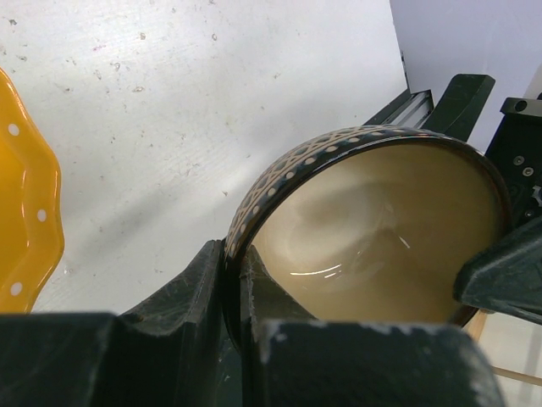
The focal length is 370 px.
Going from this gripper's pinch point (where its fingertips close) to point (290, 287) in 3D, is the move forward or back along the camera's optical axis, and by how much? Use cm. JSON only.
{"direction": "forward", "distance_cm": 2.0}

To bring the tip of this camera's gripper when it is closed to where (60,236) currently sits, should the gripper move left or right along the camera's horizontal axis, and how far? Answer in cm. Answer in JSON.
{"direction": "left", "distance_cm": 10.2}

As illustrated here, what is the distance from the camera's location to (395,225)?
17.0cm

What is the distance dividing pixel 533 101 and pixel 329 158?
0.529 feet

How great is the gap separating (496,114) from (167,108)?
2.051 feet

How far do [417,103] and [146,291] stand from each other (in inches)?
24.45

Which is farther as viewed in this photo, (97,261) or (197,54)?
(197,54)

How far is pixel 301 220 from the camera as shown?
166 millimetres

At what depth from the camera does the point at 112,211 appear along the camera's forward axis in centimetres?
27.7

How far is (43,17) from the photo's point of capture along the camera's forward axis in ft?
0.786

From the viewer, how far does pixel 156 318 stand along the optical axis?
72 mm

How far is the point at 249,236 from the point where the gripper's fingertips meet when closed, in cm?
3.7

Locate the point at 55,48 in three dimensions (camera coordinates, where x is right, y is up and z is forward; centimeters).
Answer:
(-15.1, 10.8, 24.5)

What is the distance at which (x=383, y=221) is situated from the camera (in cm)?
17.0

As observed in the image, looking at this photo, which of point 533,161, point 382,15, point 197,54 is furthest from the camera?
point 382,15

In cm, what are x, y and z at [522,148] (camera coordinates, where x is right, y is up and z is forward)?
(13.7, 3.0, 20.7)

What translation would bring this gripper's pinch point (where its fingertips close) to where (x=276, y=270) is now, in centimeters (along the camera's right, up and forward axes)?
(1.8, -1.1, 1.6)

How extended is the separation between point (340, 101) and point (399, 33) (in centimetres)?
30.0

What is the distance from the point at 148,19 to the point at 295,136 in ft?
0.682

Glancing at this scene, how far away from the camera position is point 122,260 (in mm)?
282

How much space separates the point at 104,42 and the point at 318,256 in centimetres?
23.1

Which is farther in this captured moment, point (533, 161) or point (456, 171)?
point (533, 161)

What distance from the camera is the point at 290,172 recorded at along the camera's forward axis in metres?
0.114

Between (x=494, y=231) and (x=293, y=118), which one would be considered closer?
(x=494, y=231)

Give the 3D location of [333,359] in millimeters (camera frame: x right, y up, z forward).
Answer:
(5, -13, 32)

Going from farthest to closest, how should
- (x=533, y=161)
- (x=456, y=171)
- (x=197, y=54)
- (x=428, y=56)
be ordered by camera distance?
(x=428, y=56) → (x=197, y=54) → (x=533, y=161) → (x=456, y=171)

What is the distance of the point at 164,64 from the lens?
0.310 metres
